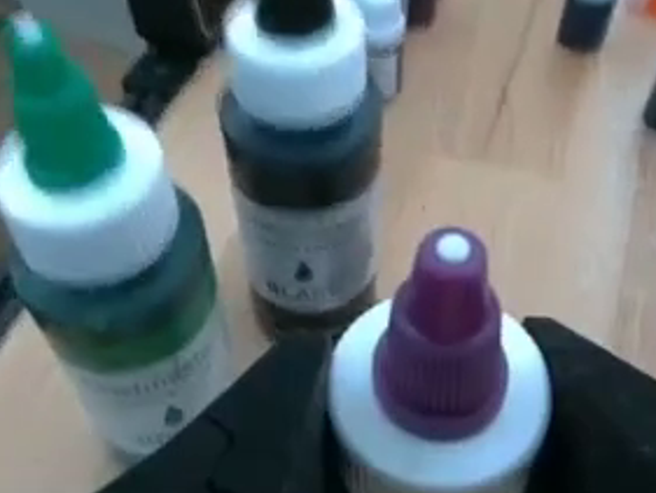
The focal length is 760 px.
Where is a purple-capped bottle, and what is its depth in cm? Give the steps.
Position in the image: (437, 389)
Edges: (335, 429), (545, 429)
Span in the image = 545 - 335 = 210 px
Physical span ≈ 2.4 cm
Depth = focal length × physical span / span in the image = 760 × 2.4 / 210 = 8.7 cm
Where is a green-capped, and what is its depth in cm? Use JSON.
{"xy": [92, 251], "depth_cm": 11.9}
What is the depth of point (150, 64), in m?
0.287
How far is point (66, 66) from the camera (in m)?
0.107
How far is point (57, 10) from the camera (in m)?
1.706
